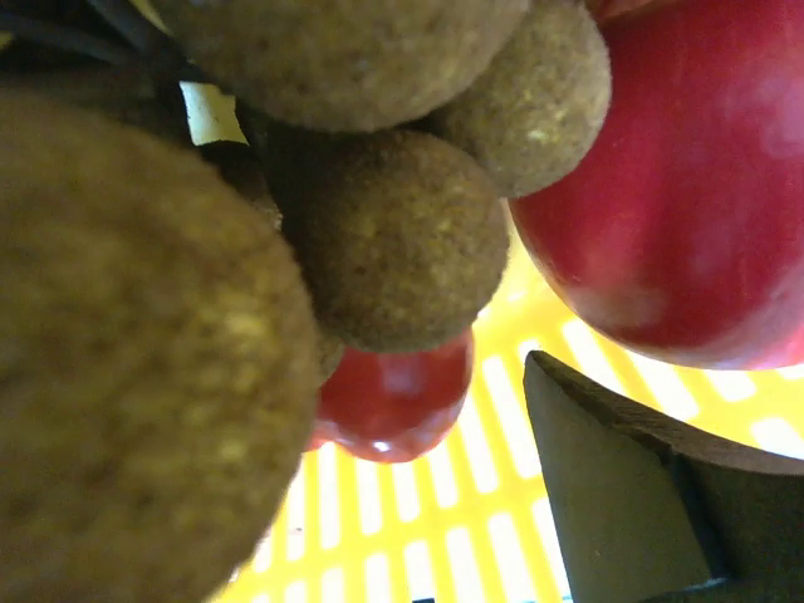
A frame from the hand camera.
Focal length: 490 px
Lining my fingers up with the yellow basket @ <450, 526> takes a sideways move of 0.022 metres to the right.
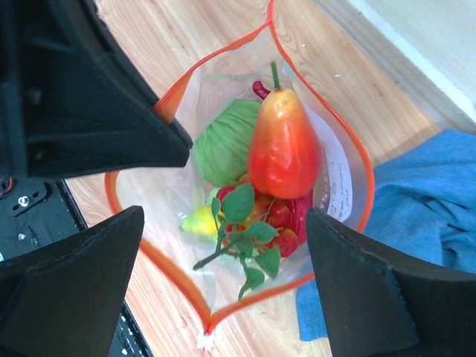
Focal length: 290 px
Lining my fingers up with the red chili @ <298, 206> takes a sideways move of 0.059 metres to the right.
